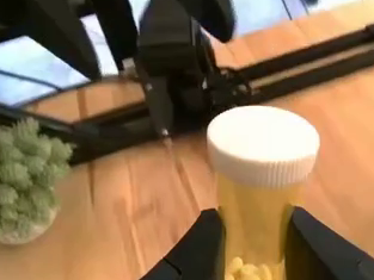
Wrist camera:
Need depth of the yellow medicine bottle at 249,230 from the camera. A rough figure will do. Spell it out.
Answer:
ten centimetres
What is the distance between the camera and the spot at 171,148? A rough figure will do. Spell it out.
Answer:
fifty-six centimetres
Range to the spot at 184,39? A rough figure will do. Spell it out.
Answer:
forty-eight centimetres
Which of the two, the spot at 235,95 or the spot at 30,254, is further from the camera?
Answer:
the spot at 235,95
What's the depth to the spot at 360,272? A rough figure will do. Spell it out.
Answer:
seven centimetres
